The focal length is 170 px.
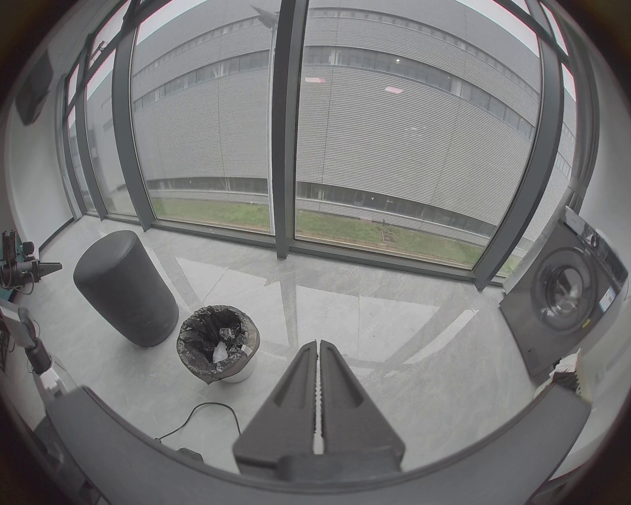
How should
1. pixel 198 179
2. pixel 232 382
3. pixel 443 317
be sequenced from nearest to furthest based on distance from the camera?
pixel 232 382 → pixel 443 317 → pixel 198 179

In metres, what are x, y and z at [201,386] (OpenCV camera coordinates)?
(-0.433, 0.507, 0.466)

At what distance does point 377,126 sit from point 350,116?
0.132 m

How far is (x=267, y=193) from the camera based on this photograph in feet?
3.222

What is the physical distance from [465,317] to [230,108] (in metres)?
1.765

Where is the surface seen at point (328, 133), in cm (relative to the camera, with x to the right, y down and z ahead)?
(6.5, -57.0, 71.0)

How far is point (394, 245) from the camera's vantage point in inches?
40.64

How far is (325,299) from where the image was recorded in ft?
2.782

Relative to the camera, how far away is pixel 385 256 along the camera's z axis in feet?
3.506

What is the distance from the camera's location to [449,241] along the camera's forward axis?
934mm

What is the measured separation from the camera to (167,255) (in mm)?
997

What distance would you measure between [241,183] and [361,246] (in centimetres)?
86.3

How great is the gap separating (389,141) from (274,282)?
0.926 m

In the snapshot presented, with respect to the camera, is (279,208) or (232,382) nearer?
(232,382)

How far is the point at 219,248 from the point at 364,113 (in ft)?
3.883

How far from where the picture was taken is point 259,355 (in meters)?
0.611

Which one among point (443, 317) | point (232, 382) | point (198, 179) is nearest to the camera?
point (232, 382)

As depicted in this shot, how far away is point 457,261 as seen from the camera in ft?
3.300

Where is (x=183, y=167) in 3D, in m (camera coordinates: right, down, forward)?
(-0.924, -0.606, 0.930)

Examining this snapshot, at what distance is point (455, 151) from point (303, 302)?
110.2 cm

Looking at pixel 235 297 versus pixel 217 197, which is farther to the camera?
pixel 217 197

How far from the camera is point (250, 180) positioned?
942 mm
